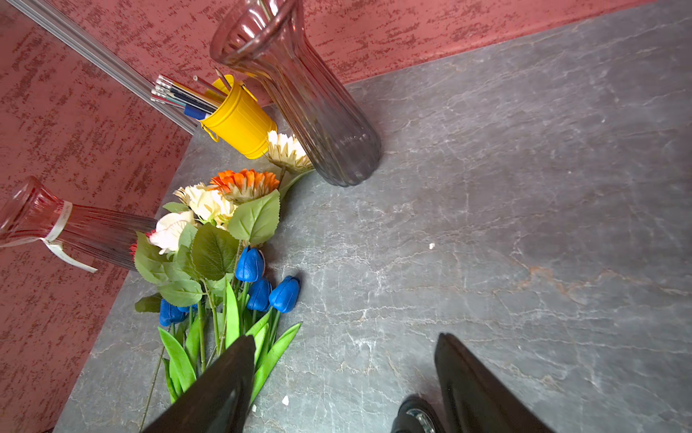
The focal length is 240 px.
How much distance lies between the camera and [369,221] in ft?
1.07

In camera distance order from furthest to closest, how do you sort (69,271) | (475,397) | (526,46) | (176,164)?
1. (176,164)
2. (69,271)
3. (526,46)
4. (475,397)

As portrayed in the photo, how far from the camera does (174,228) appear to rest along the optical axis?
408 mm

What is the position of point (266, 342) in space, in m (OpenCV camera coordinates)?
(-0.094, 0.154, 0.307)

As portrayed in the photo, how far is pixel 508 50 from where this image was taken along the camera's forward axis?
329mm

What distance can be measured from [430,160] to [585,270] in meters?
0.18

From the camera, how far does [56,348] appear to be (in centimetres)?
51.2

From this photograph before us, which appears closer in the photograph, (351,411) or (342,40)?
(351,411)

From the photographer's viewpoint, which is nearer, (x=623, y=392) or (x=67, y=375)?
(x=623, y=392)

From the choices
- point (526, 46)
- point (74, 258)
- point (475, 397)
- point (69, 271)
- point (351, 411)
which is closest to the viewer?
point (475, 397)

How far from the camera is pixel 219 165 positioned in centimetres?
55.8

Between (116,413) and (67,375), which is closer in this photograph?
(116,413)

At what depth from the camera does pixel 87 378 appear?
0.48 metres

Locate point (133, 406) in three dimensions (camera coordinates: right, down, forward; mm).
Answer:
(-338, 295, 395)

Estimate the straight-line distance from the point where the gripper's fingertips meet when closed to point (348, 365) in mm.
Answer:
207

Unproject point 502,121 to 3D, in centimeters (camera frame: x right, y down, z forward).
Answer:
(19.6, -10.2, 29.6)

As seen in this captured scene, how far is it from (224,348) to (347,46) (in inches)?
18.68

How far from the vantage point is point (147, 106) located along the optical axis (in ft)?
2.11

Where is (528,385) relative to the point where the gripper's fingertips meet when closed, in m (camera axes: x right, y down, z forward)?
(0.155, 0.084, 0.107)

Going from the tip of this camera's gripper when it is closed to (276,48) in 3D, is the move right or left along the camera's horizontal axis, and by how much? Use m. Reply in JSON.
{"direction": "left", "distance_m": 0.054}

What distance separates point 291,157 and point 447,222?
0.781ft

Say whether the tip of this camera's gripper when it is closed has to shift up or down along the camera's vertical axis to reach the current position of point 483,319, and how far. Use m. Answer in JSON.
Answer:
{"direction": "down", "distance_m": 0.046}

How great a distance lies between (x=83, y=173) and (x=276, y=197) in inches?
20.94

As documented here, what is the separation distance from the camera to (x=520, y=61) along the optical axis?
315 mm

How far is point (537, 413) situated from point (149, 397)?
0.52m

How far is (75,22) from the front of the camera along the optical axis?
0.50 metres

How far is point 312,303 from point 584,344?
0.874 feet
